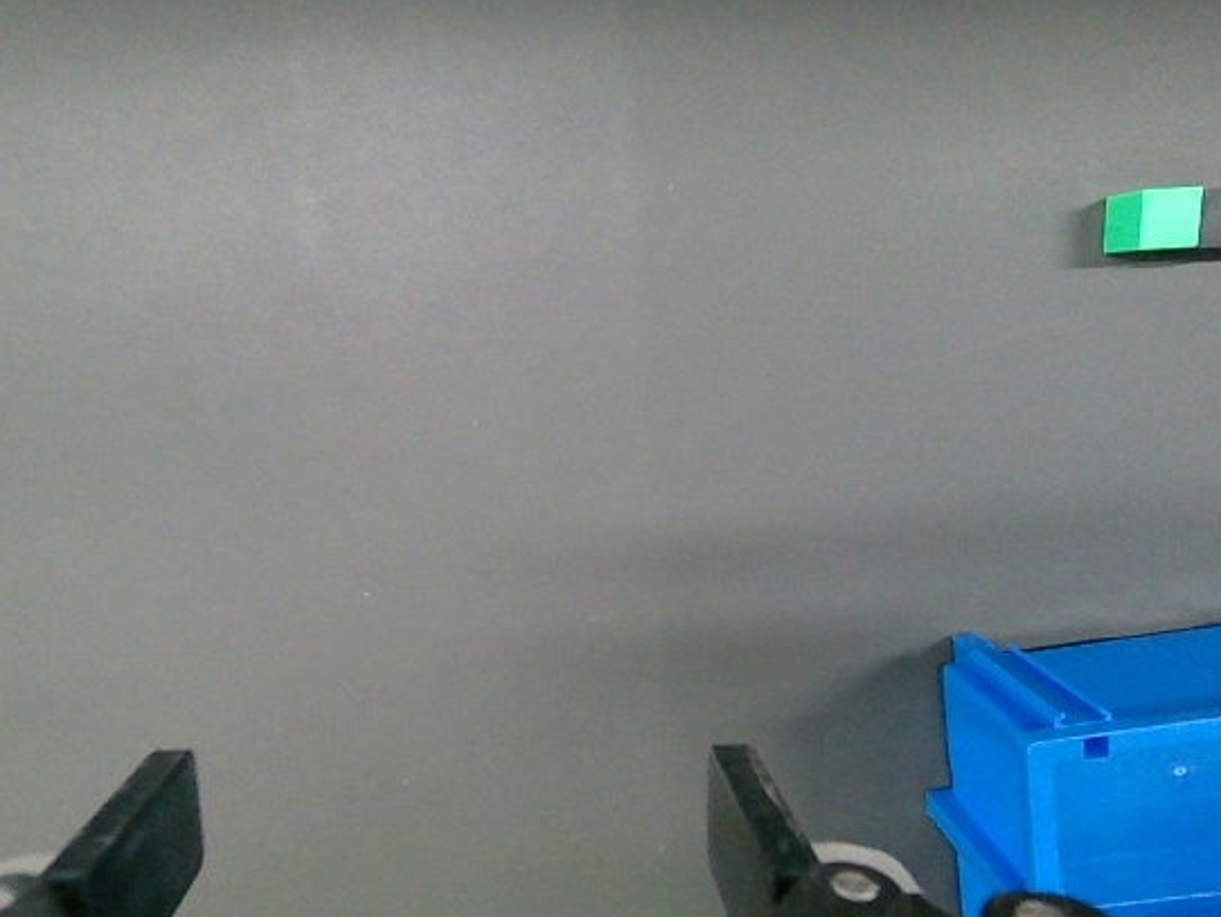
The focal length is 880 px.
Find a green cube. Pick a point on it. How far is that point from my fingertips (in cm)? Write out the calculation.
Where the fingertips would meet: at (456, 806), depth: about 16.4 cm
Green cube: at (1152, 219), depth: about 51.9 cm
Ahead = object depth - fingertip depth = 51.9 - 16.4 = 35.5 cm
Right of the fingertips: about 39.5 cm
Down from the fingertips: about -21.6 cm
Total distance = sqrt(ahead^2 + right^2 + down^2) = sqrt(35.5^2 + 39.5^2 + (-21.6)^2) = 57.3 cm
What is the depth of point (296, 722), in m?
0.629
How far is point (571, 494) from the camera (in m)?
0.591
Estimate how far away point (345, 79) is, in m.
0.548
